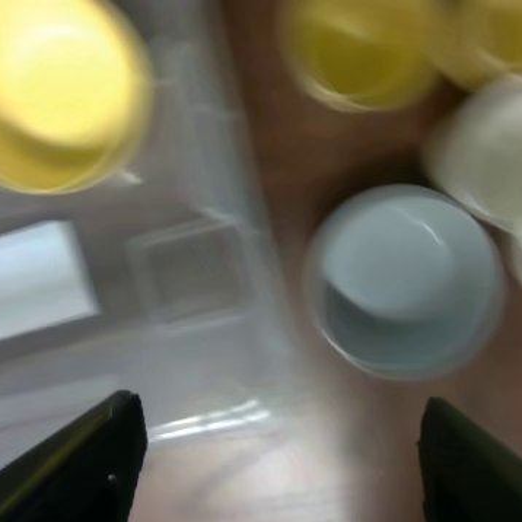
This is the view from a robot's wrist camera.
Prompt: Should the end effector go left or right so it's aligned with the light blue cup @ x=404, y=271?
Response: Hmm, right.

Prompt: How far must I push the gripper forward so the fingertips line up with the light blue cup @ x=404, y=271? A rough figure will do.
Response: I'd say 10 inches.

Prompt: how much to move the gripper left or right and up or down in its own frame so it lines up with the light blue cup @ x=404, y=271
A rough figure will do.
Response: The gripper should go 4 inches right and 3 inches down.

